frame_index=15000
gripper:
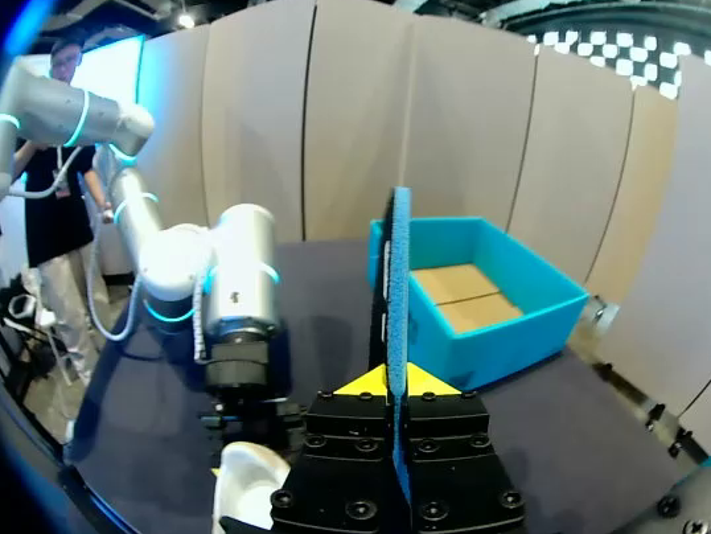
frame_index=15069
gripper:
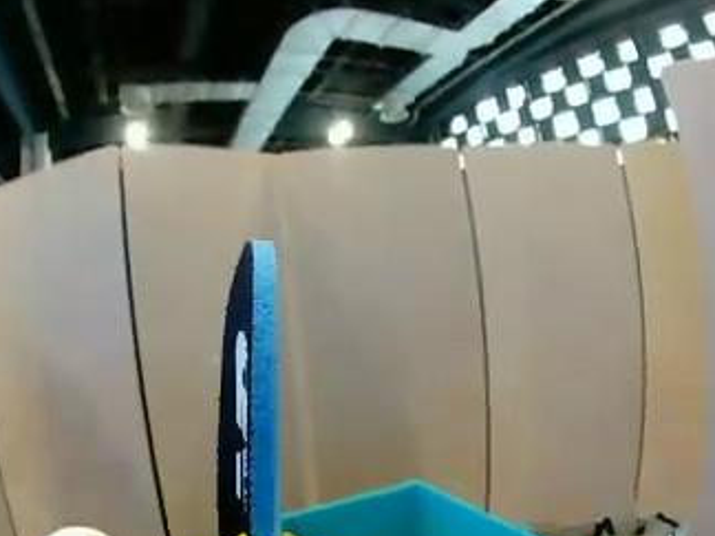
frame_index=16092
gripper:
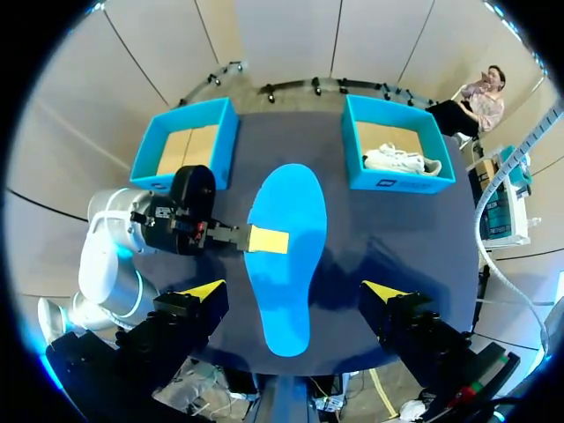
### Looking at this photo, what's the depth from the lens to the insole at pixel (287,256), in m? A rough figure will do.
0.19 m

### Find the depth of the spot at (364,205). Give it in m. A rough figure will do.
0.58 m

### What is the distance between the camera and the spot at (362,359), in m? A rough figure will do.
0.47 m

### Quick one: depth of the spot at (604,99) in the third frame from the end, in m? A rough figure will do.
1.03 m

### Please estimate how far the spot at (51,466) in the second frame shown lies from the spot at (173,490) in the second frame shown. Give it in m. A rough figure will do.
0.53 m

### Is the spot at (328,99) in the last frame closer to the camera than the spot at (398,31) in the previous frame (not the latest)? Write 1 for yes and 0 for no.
1

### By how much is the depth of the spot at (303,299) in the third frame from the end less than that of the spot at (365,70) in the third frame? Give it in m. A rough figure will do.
0.80 m

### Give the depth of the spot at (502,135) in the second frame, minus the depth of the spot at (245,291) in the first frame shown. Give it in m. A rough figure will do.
5.06 m

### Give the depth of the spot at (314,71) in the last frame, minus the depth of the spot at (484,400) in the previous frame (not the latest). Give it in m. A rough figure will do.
-0.49 m

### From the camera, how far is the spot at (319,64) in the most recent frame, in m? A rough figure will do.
1.35 m

